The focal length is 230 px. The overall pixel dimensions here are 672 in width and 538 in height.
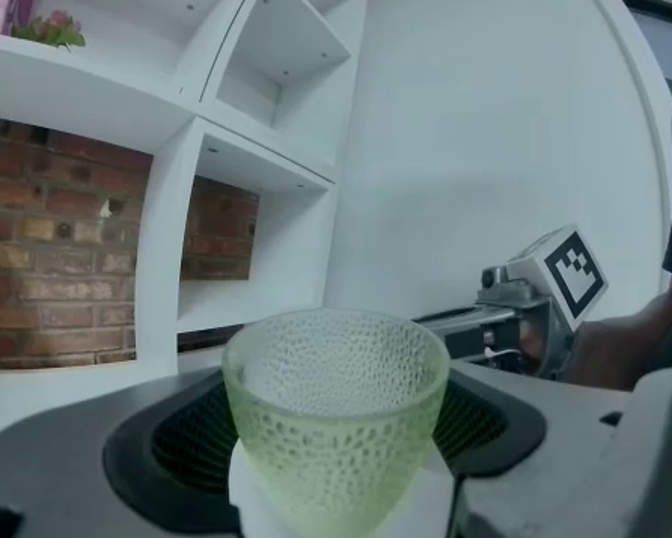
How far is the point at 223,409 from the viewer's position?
9.4 centimetres

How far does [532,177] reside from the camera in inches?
16.67

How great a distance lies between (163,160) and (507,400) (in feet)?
1.43

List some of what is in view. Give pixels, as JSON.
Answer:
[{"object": "pale green dimpled glass cup", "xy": [335, 430]}]

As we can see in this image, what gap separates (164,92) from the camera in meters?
0.17

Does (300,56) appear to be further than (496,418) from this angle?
Yes

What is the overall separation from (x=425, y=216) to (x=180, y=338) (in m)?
0.70

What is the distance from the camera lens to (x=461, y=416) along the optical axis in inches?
3.28

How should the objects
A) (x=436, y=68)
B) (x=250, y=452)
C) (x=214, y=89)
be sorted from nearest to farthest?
1. (x=250, y=452)
2. (x=214, y=89)
3. (x=436, y=68)

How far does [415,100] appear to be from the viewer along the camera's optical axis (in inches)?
21.70

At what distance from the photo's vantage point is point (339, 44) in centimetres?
36.7

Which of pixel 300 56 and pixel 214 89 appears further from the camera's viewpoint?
pixel 300 56

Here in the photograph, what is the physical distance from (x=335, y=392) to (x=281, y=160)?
319 millimetres

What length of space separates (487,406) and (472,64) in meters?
0.83

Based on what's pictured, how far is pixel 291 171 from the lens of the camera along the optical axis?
34.1 cm

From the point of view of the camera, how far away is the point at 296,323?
0.401 feet

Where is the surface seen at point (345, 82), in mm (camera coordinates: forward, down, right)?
(418, -419, 25)

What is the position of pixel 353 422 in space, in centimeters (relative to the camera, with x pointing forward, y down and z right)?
(6.3, 4.7, 0.6)
